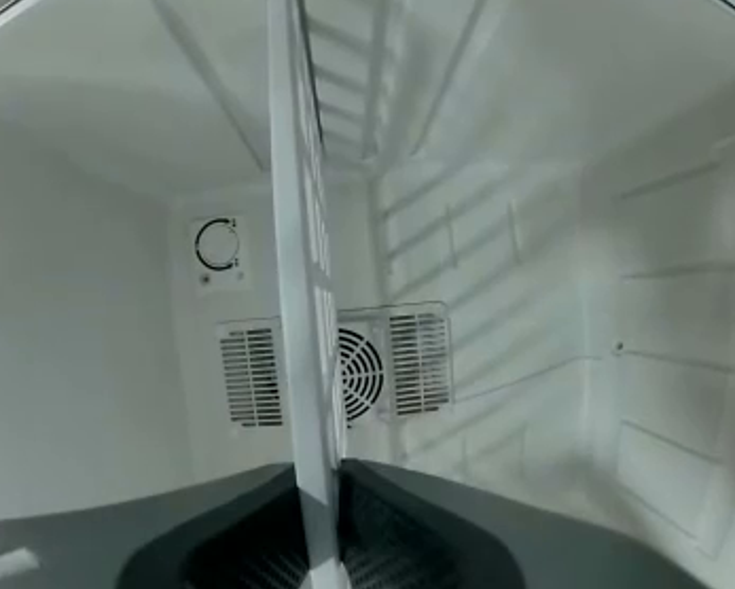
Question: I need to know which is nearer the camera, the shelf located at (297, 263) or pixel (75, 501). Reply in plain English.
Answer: Of the shelf located at (297, 263) and pixel (75, 501), the lower depth value goes to the shelf located at (297, 263).

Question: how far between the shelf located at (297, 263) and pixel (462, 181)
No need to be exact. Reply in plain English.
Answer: The distance separating the shelf located at (297, 263) and pixel (462, 181) is roughly 0.22 m.

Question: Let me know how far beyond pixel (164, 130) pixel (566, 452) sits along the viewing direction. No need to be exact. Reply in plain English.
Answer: Along the optical axis, pixel (566, 452) is offset behind pixel (164, 130) by 0.12 m.

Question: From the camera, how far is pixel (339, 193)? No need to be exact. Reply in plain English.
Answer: The range from the camera to pixel (339, 193) is 0.26 m.

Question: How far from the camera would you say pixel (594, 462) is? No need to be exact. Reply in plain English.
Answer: Looking through the camera, pixel (594, 462) is about 0.26 m away.

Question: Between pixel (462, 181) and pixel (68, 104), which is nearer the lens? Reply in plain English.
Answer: Of the two, pixel (68, 104) and pixel (462, 181), the one nearest the camera is pixel (68, 104).

